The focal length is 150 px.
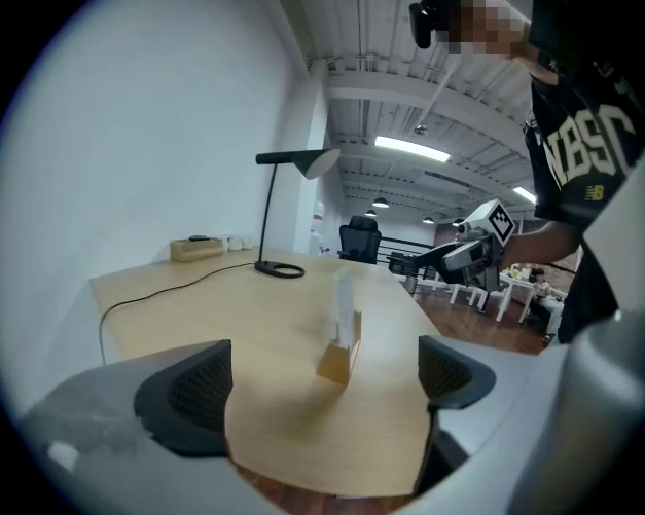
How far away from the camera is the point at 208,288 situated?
35.4 cm

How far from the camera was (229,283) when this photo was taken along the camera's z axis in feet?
1.356

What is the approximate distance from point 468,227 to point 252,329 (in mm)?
450

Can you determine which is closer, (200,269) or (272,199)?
(200,269)

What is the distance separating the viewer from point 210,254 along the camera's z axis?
0.634 metres

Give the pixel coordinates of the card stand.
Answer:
(342, 340)

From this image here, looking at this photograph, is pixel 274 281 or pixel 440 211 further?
pixel 440 211

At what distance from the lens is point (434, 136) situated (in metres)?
1.950

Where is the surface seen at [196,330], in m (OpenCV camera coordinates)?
(-0.208, 0.119, 0.203)

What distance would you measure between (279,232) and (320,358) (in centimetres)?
129.3

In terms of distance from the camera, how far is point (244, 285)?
41.5 centimetres

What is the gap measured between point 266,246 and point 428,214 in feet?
15.071

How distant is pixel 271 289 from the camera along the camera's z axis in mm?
419

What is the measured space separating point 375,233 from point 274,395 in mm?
1782

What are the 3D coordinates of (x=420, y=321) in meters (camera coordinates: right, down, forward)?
(0.241, 0.157, 0.329)

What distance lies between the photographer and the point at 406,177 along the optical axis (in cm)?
391.0

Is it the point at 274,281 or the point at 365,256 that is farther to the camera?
the point at 365,256

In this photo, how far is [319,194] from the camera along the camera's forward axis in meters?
2.796
